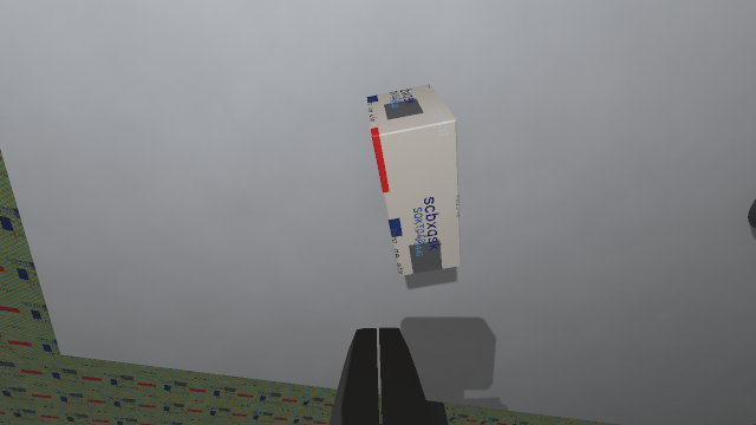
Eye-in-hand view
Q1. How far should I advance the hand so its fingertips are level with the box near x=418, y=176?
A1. About 0.094 meters

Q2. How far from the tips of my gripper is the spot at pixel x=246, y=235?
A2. About 0.223 meters

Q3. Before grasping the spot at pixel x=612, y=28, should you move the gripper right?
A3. Yes

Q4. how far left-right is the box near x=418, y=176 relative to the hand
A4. Right: 0.027 meters

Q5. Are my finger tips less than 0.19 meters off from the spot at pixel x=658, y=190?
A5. No

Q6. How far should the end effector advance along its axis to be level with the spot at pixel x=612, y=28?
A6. About 0.177 meters

